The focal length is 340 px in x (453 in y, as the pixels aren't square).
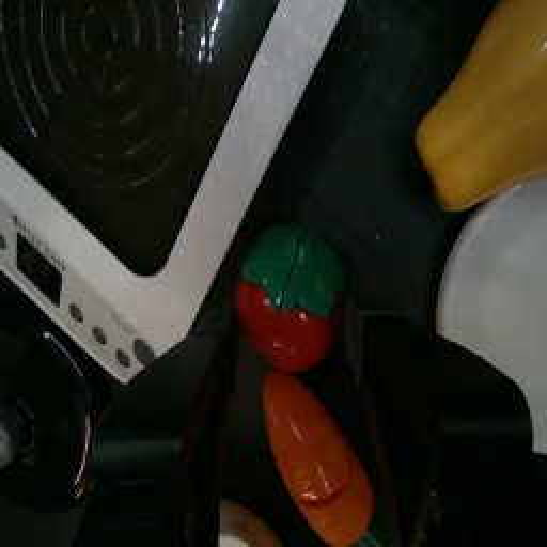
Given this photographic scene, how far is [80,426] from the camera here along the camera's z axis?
20.2cm

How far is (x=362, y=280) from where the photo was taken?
172 millimetres

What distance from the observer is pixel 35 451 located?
20.9 centimetres

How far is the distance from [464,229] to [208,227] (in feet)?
0.38

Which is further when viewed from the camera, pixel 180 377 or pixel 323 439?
pixel 323 439

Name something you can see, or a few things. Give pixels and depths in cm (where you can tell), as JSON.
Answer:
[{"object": "white cooktop", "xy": [236, 163]}, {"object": "orange carrot", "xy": [317, 460], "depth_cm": 15.5}, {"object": "strawberry", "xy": [291, 300], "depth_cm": 12.8}, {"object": "white plate", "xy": [509, 278], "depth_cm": 15.5}]

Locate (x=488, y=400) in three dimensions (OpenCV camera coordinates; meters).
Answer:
(0.047, 0.021, 0.073)

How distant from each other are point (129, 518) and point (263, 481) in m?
0.15

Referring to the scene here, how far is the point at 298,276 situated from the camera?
0.13 metres

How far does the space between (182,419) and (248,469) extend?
0.492 ft

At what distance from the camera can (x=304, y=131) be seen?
16.5 cm

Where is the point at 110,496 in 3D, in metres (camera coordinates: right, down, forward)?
(-0.034, 0.035, 0.069)

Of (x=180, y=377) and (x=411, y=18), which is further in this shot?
(x=411, y=18)

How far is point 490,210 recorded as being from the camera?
0.15 metres

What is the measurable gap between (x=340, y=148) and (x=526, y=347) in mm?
114

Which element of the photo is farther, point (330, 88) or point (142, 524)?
point (330, 88)

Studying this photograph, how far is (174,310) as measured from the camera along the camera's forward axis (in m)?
0.15

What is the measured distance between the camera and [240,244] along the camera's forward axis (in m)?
0.18
